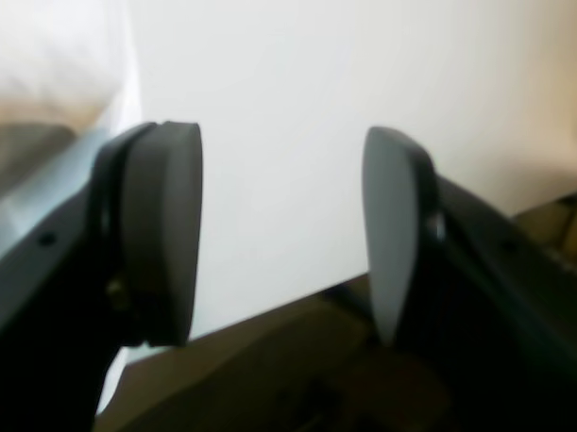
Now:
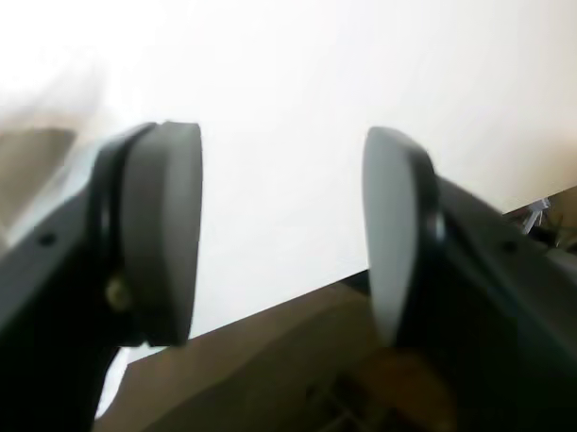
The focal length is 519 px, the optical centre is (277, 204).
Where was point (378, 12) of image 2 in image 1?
[361, 40]
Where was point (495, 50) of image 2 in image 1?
[466, 75]
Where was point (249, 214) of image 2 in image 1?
[238, 222]
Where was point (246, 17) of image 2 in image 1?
[244, 43]
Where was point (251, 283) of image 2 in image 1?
[236, 286]
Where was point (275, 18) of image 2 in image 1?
[270, 44]
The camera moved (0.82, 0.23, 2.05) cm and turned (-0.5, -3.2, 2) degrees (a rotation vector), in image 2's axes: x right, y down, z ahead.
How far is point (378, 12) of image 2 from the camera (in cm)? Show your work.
In image 1: (361, 40)
Lens distortion: small
Without the rotation = (361, 40) rotated by (0.5, 3.2, -2) degrees = (385, 30)
Shift in y = 30 - 12 = 18 px
Pixels from centre = 30 - 204 = -174 px
Depth = (focal length · move down - pixels from centre · move ahead) / shift = (519 · 0.23 - (-174) · 2.05) / 18 = (119.37 - (-356.7)) / 18 = 476.07 / 18 = 26.4 cm
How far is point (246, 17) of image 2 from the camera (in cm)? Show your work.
In image 1: (244, 43)
Lens distortion: small
Without the rotation = (244, 43) rotated by (0.5, 3.2, -2) degrees = (267, 39)
Shift in y = 39 - 17 = 22 px
Pixels from centre = 39 - 204 = -165 px
Depth = (focal length · move down - pixels from centre · move ahead) / shift = (519 · 0.23 - (-165) · 2.05) / 22 = (119.37 - (-338.25)) / 22 = 457.62 / 22 = 20.8 cm
